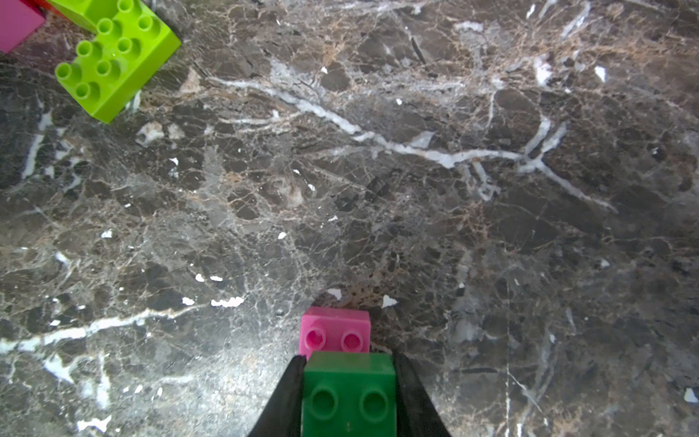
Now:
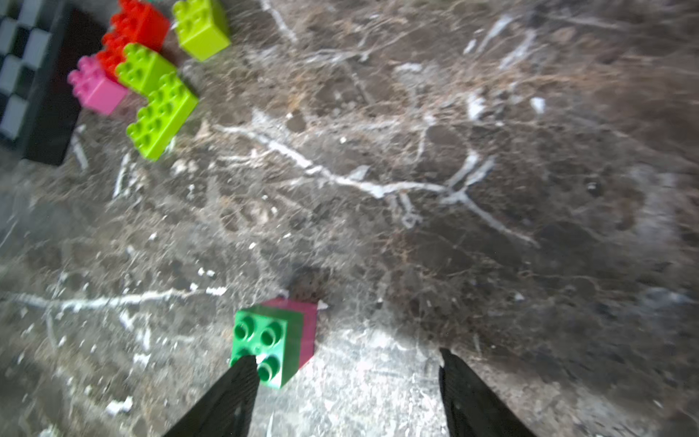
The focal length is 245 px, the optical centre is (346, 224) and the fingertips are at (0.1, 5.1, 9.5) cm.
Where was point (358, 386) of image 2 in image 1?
[445, 392]
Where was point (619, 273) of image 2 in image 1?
[686, 231]
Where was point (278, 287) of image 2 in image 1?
[325, 287]
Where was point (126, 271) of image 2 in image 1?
[54, 293]
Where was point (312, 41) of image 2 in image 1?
out of view
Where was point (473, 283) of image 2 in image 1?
[560, 255]
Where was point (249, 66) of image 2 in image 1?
[260, 5]
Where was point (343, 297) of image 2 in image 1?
[415, 288]
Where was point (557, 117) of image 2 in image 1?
[619, 86]
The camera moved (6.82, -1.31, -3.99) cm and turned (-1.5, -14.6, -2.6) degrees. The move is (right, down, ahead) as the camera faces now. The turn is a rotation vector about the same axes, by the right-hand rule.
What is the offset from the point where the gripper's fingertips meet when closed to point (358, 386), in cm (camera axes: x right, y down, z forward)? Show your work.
In image 1: (445, 392)
Lens distortion: small
Corrected for the turn = (445, 392) rotated by (1.5, 14.6, 2.6) degrees = (516, 413)
Shift in x = 516 - 358 = 158 px
Pixels from centre = 516 - 346 = 170 px
Depth = (focal length · move right - pixels from centre · move ahead) / shift = (245 · 6.82 - 170 · (-3.99)) / 158 = (1670.9 - (-678.3)) / 158 = 2349.2 / 158 = 14.9 cm
Right of the camera ≈ 0.7 cm
Down from the camera ≈ 9.2 cm
From the fingertips = (right, down, depth) - fingertips = (0.7, 9.2, 14.9) - (0.1, 5.1, 9.5) = (0.6, 4.1, 5.4) cm
Between the fingers? no
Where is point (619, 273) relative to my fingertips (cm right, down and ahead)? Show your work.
In image 1: (686, 231)
Lens distortion: small
Corrected for the turn = (686, 231) rotated by (1.5, 14.6, 2.6) degrees = (976, 254)
Shift in x = 976 - 619 = 357 px
Pixels from centre = 976 - 346 = 630 px
Depth = (focal length · move right - pixels from centre · move ahead) / shift = (245 · 6.82 - 630 · (-3.99)) / 357 = (1670.9 - (-2513.7)) / 357 = 4184.6 / 357 = 11.7 cm
Right of the camera ≈ 13.1 cm
Down from the camera ≈ 2.2 cm
From the fingertips = (right, down, depth) - fingertips = (13.1, 2.2, 11.7) - (0.1, 5.1, 9.5) = (13.0, -2.9, 2.2) cm
Between the fingers? no
